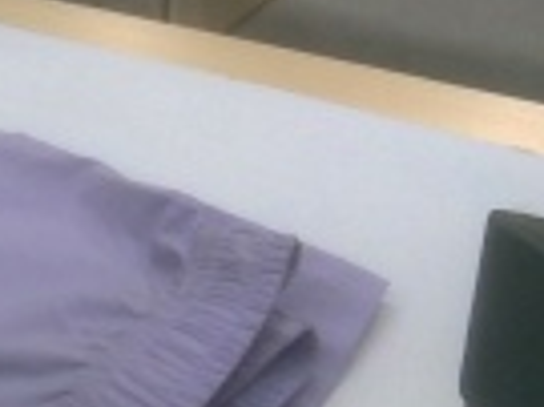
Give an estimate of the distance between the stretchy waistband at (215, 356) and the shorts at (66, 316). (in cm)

approximately 5.6 centimetres

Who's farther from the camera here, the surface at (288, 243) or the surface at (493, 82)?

the surface at (493, 82)

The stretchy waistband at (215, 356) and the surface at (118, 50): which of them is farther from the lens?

the surface at (118, 50)

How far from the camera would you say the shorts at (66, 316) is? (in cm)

approximately 29.5 centimetres

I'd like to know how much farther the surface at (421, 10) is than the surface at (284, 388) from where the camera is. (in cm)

approximately 215.4 centimetres

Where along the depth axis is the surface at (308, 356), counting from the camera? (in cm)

approximately 30.9 centimetres

